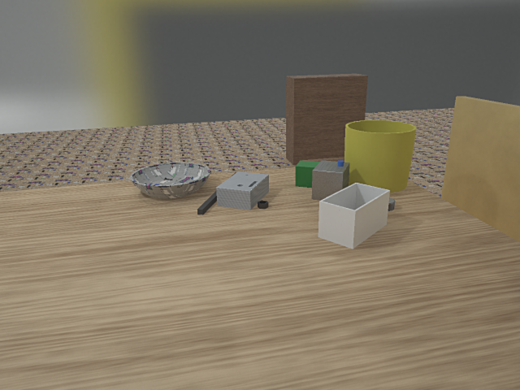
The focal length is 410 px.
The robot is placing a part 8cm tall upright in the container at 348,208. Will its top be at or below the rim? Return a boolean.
False
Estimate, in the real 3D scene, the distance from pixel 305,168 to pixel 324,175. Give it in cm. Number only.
7
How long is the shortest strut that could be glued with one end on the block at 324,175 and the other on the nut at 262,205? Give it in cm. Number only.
8
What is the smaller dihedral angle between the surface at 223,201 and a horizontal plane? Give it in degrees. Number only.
90
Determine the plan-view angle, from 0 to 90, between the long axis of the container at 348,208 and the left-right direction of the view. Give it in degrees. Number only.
48
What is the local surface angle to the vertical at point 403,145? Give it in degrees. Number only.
1
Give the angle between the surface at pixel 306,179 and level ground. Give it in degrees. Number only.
90
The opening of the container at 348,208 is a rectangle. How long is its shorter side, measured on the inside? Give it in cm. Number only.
5
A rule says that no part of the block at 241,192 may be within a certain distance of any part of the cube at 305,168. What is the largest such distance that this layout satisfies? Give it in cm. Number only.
6
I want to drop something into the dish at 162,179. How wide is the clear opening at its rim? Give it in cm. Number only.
13
